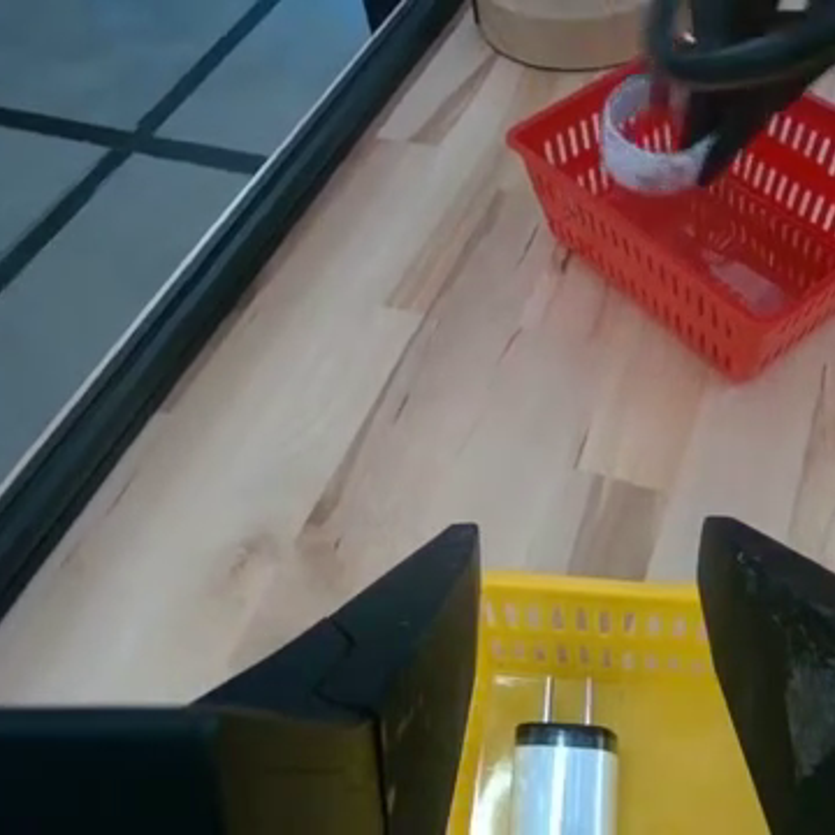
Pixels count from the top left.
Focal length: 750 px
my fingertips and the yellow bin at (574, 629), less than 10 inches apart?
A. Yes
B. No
A.

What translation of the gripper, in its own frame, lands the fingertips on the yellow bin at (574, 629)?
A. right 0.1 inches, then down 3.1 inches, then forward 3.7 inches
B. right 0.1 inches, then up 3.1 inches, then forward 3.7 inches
A.

